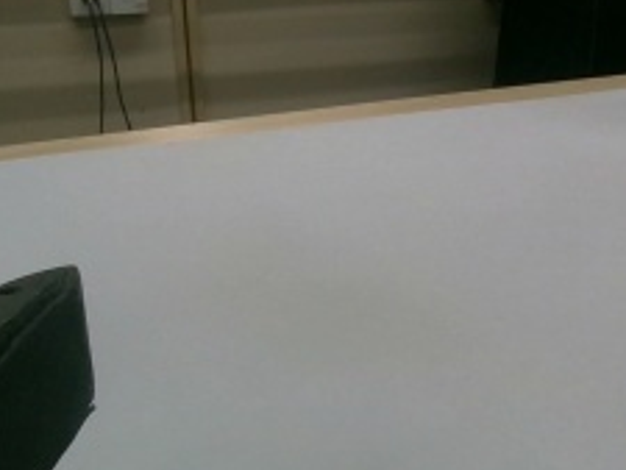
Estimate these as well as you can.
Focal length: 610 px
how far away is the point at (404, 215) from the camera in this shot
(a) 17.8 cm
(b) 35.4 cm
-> (b) 35.4 cm
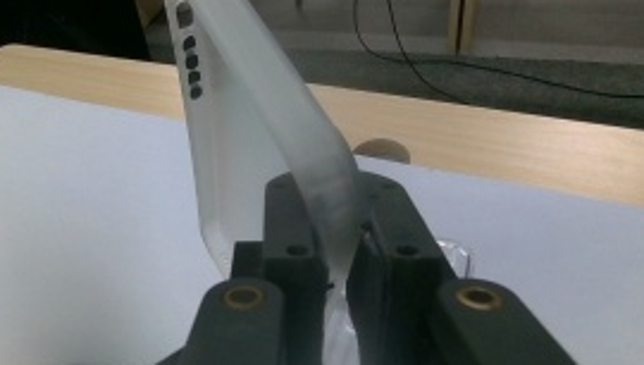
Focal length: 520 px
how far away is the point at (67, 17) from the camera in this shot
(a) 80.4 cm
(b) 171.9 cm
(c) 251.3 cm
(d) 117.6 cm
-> (d) 117.6 cm
